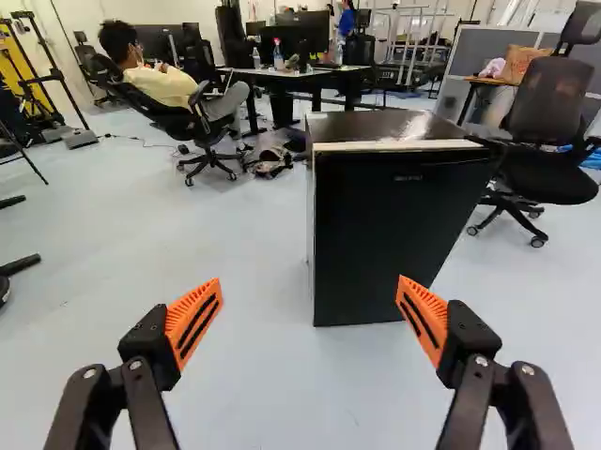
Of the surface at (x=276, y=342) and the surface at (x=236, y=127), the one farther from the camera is the surface at (x=236, y=127).
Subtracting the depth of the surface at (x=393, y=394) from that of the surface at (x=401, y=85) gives 158.4 inches.
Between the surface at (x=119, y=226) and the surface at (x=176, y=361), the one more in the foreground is the surface at (x=176, y=361).
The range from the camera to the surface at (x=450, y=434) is 3.1 inches.
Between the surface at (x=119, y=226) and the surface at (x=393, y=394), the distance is 77.2 inches.
